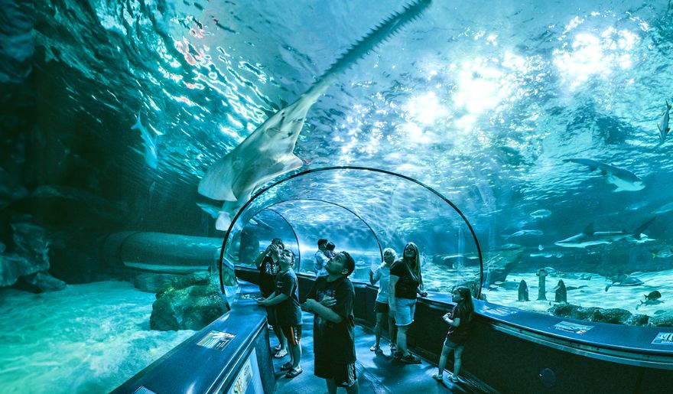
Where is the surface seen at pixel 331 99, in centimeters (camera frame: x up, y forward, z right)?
(184, 452, -9)

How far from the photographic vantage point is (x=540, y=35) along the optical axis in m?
3.82

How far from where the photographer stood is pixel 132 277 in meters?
11.2

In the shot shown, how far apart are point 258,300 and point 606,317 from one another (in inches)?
337

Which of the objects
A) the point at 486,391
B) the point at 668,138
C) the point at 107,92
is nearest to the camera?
the point at 486,391

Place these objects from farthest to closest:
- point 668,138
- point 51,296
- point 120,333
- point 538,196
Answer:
1. point 538,196
2. point 668,138
3. point 51,296
4. point 120,333

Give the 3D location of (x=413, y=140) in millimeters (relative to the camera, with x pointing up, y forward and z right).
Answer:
(1495, 6375, 2031)

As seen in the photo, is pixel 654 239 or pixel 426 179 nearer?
pixel 426 179

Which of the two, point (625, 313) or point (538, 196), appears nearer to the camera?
point (625, 313)

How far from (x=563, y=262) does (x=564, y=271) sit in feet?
4.36

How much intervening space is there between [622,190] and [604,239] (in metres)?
4.20

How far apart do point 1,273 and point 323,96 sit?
11.3m

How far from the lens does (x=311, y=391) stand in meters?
3.81

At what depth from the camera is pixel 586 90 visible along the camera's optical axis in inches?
246

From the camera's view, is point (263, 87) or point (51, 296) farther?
point (51, 296)

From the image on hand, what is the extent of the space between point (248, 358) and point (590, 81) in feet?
29.9

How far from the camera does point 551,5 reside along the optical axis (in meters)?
3.39

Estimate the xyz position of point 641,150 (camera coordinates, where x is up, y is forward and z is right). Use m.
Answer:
(2.44, 12.61, 15.93)

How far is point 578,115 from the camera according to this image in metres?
7.68

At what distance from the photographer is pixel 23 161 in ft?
24.0

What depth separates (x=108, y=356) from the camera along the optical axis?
5512 mm

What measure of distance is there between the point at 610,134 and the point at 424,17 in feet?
40.2

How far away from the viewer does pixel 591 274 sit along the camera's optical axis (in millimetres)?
24062
